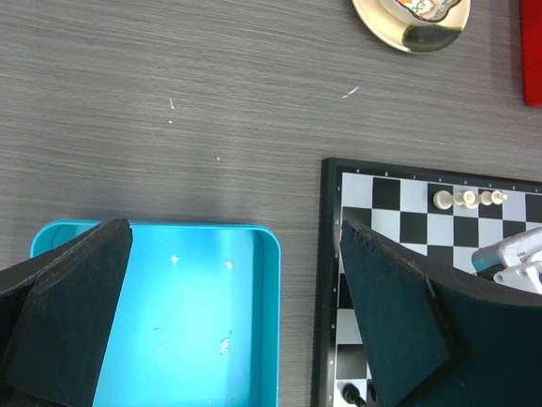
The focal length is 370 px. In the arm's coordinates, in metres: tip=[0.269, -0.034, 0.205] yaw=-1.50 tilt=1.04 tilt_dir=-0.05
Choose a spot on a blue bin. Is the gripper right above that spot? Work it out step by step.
Blue bin: pixel (195, 337)
Where the gripper would land: (192, 234)
Gap right in the image ~ 0.004 m
Gap up in the image ~ -0.089 m
Image right, in the arm's axes = (cos(yaw), sin(yaw)) = (cos(-1.50), sin(-1.50)) = (0.071, -0.997)
Image up, in the arm's axes = (-sin(yaw), cos(yaw)) = (0.997, 0.071)
Move = gap right * image right + gap up * image up = 0.004 * (0.071, -0.997) + (-0.089) * (0.997, 0.071) = (-0.088, -0.010) m
New position = tip + move = (0.269, -0.034) + (-0.088, -0.010) = (0.181, -0.044) m
Distance to move = sqrt((-0.088)**2 + (-0.010)**2) = 0.089 m
Lined up (within 0.02 m)? 0.089 >= 0.02, so no
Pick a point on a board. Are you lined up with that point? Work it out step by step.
Board: pixel (388, 198)
Where the gripper would land: (192, 234)
Gap right in the image ~ 0.190 m
Gap up in the image ~ 0.036 m
Image right, in the arm's axes = (cos(yaw), sin(yaw)) = (cos(-1.50), sin(-1.50)) = (0.071, -0.997)
Image up, in the arm's axes = (-sin(yaw), cos(yaw)) = (0.997, 0.071)
Move = gap right * image right + gap up * image up = 0.190 * (0.071, -0.997) + 0.036 * (0.997, 0.071) = (0.049, -0.187) m
New position = tip + move = (0.269, -0.034) + (0.049, -0.187) = (0.318, -0.221) m
Distance to move = sqrt(0.049**2 + (-0.187)**2) = 0.193 m
Lined up (within 0.02 m)? 0.193 >= 0.02, so no
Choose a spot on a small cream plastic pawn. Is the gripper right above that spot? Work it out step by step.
Small cream plastic pawn: pixel (443, 198)
Where the gripper would land: (192, 234)
Gap right in the image ~ 0.246 m
Gap up in the image ~ 0.036 m
Image right, in the arm's axes = (cos(yaw), sin(yaw)) = (cos(-1.50), sin(-1.50)) = (0.071, -0.997)
Image up, in the arm's axes = (-sin(yaw), cos(yaw)) = (0.997, 0.071)
Move = gap right * image right + gap up * image up = 0.246 * (0.071, -0.997) + 0.036 * (0.997, 0.071) = (0.053, -0.243) m
New position = tip + move = (0.269, -0.034) + (0.053, -0.243) = (0.322, -0.277) m
Distance to move = sqrt(0.053**2 + (-0.243)**2) = 0.249 m
Lined up (within 0.02 m)? 0.249 >= 0.02, so no
